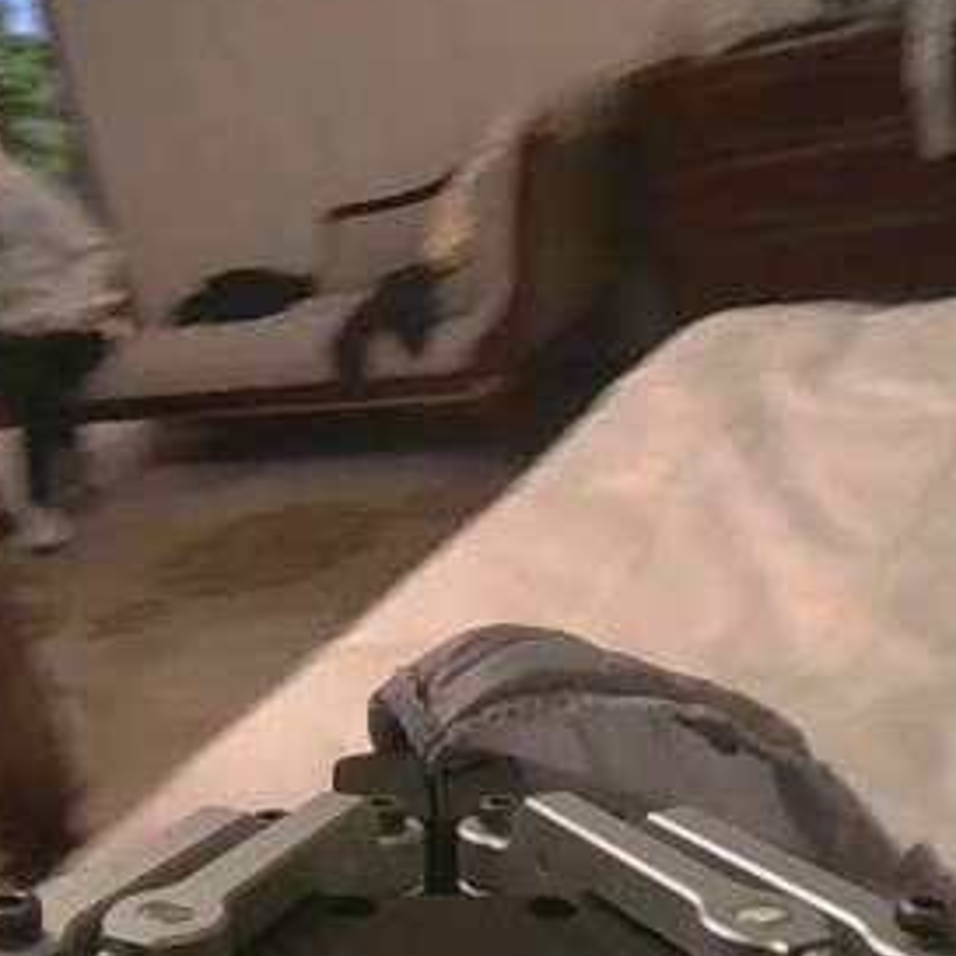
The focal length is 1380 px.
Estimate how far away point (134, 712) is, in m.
2.615
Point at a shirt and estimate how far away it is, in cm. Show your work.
Position in the image: (22, 257)
Edge pixels: (24, 169), (24, 330)
Size in the image = 330 − 169 = 161 px
True size ≈ 45.9 cm
Depth = focal length × true size / size in the image = 1380 × 45.9 / 161 = 393.4 cm
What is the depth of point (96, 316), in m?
4.084
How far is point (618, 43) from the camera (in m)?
3.731
